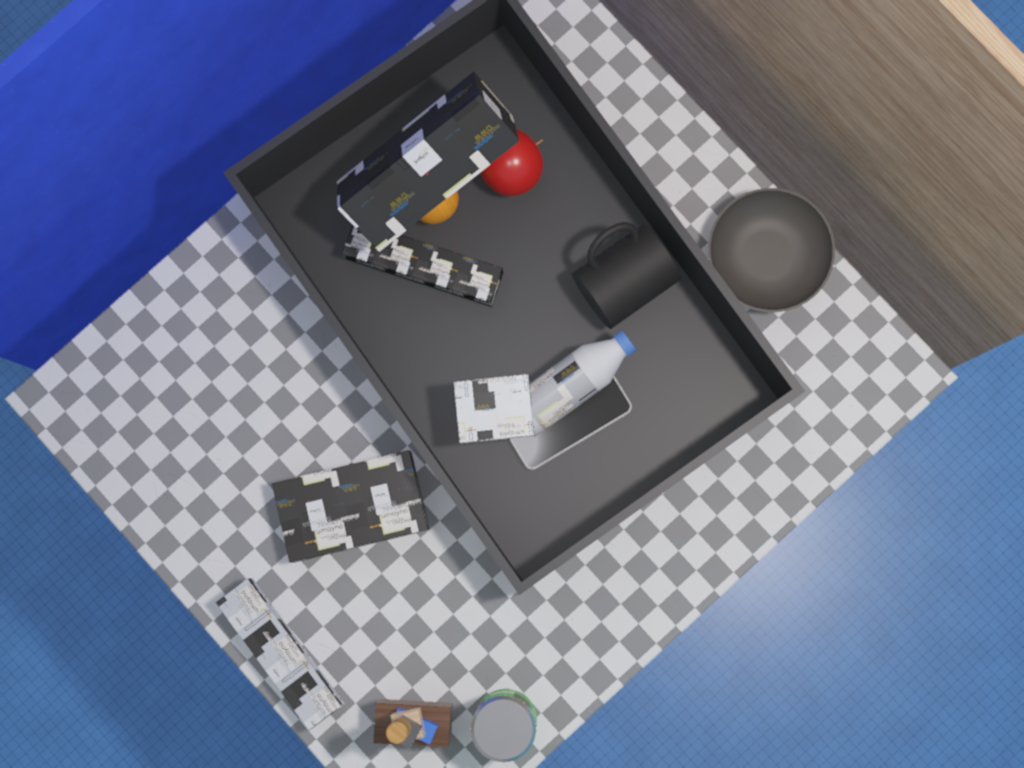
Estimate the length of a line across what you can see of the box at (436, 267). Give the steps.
Actual span ≈ 19.3 cm
Edges: (347, 238), (498, 287)
Span in pixels = √((498 − 347)² + (287 − 238)²) = 159 px
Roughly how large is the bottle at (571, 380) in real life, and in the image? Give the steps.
Actual span ≈ 14.1 cm
Edges: (532, 409), (629, 339)
Span in pixels = √((629 − 532)² + (409 − 339)²) = 120 px
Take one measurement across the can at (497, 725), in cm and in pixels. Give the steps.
Actual span ≈ 7.3 cm
Edges: (471, 725), (536, 725)
Span in pixels = 536 − 471 = 65 px
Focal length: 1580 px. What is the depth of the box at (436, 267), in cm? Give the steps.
Distance = focal length × actual span / span in pixels = 1580 × 19.3 / 159 = 191.8 cm
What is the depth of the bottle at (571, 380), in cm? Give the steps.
Distance = focal length × actual span / span in pixels = 1580 × 14.1 / 120 = 185.7 cm
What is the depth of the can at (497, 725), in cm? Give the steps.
Distance = focal length × actual span / span in pixels = 1580 × 7.3 / 65 = 177.4 cm
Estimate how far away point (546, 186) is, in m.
1.960
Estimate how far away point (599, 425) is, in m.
1.917
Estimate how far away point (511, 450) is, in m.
1.925
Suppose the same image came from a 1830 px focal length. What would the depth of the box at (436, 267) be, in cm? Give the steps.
Distance = focal length × actual span / span in pixels = 1830 × 19.3 / 159 = 222.1 cm
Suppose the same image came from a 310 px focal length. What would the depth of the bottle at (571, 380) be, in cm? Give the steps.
Distance = focal length × actual span / span in pixels = 310 × 14.1 / 120 = 36.4 cm
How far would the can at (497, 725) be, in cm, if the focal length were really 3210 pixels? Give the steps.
Distance = focal length × actual span / span in pixels = 3210 × 7.3 / 65 = 360.5 cm
